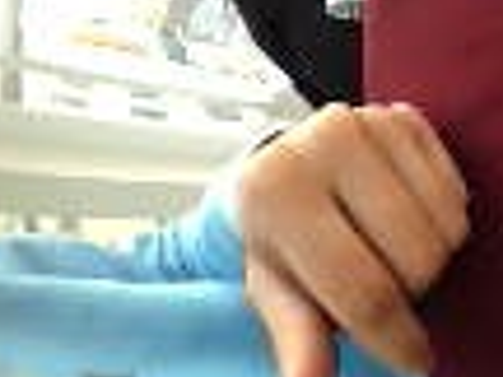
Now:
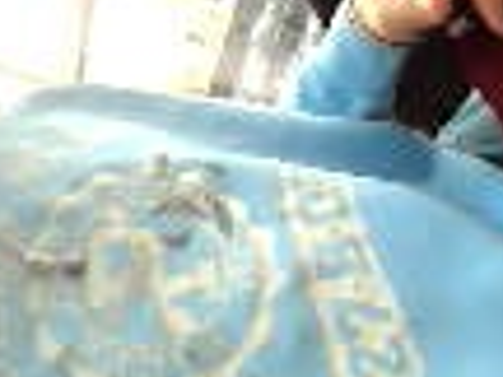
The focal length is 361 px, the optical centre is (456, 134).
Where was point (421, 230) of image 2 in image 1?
out of view
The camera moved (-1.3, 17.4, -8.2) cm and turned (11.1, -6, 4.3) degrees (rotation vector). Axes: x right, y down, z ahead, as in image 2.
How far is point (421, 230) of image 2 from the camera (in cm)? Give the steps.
Same point in image 1: out of view, so can't triangulate
Estimated depth ≈ 17.6 cm
